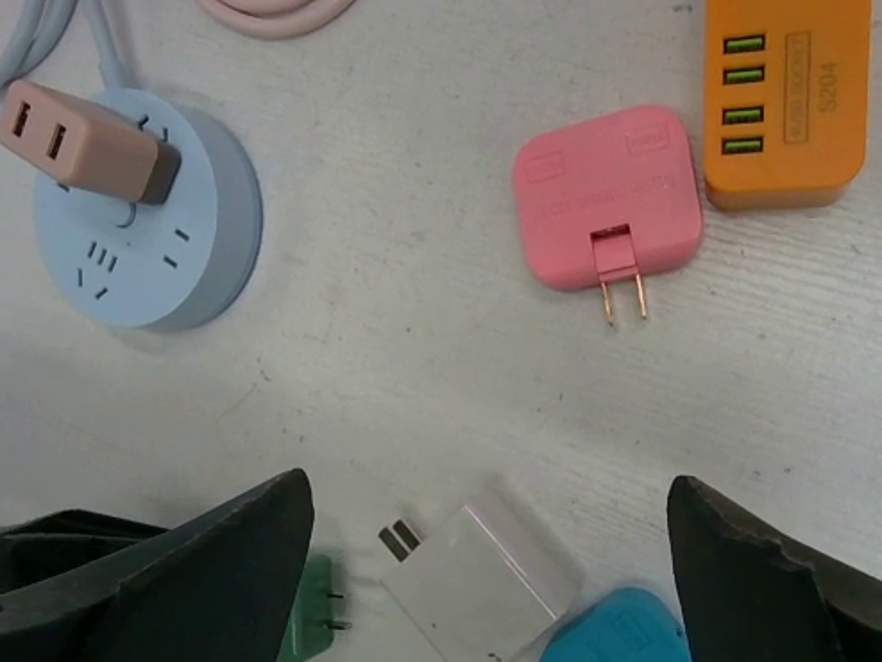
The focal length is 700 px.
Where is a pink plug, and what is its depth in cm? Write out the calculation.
Position in the image: (607, 197)
Edges: (520, 236), (699, 199)
Size in the image = sqrt((699 - 520)^2 + (236 - 199)^2) = 183 px
True size ≈ 6.5 cm
Distance = focal length * true size / size in the image = 700 * 6.5 / 183 = 24.9 cm
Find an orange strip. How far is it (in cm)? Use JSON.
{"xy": [786, 81], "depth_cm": 21.7}
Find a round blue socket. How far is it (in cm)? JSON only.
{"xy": [169, 242], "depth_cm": 29.2}
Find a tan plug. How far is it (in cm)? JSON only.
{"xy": [79, 138], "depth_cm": 24.4}
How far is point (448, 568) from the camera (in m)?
0.270
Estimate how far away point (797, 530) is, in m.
0.258
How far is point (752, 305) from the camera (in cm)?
25.5
